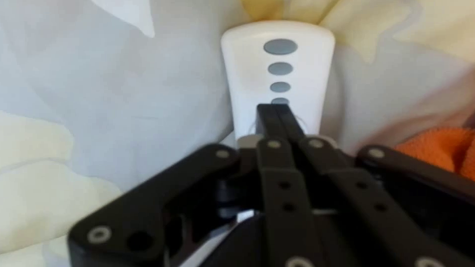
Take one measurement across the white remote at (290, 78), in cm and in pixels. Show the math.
Real size ≈ 5.3 cm
Edge pixels: (229, 88), (329, 73)
Apparent size = √((329 - 229)² + (88 - 73)²) = 101 px
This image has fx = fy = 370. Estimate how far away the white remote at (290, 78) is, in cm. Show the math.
Distance = focal length · real size / apparent size = 370 · 5.3 / 101 = 19.4 cm
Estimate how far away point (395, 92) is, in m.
0.194
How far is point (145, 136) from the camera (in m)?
0.239
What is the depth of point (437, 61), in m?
0.184
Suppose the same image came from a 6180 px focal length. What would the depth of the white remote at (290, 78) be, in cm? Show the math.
Distance = focal length · real size / apparent size = 6180 · 5.3 / 101 = 324.3 cm
